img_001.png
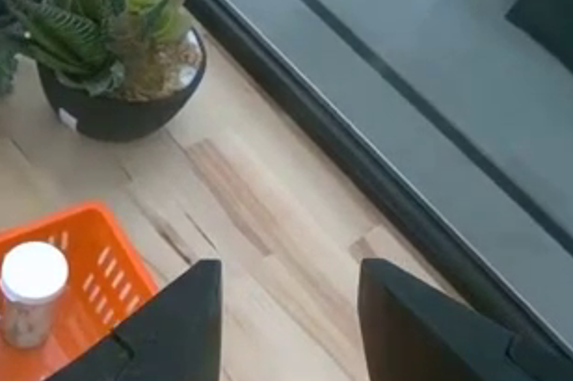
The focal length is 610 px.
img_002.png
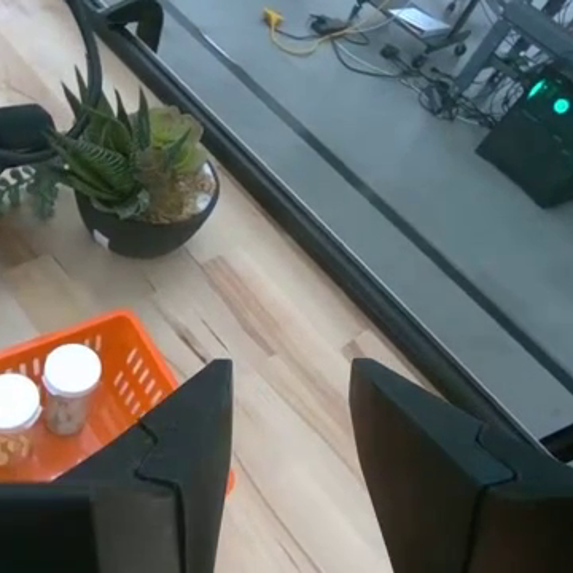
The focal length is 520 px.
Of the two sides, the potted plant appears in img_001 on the left.
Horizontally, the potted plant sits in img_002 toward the left.
